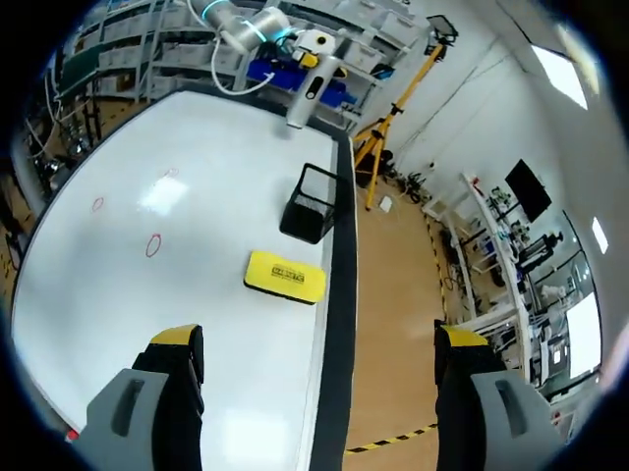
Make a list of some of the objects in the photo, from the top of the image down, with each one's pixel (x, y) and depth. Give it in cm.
- yellow tripod: [371, 139]; 160.9 cm
- black mesh pen holder: [314, 174]; 31.1 cm
- yellow whiteboard eraser: [269, 273]; 26.2 cm

